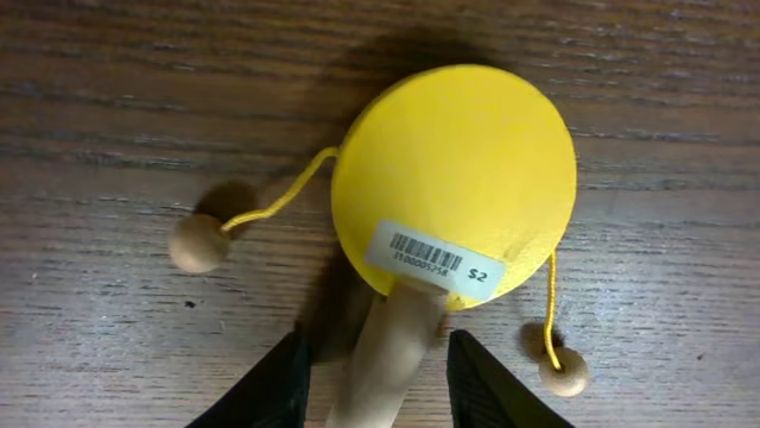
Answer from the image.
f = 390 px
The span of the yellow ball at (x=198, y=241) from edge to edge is 0.012 m.
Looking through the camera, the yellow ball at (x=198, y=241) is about 0.082 m away.
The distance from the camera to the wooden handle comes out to 0.079 m.
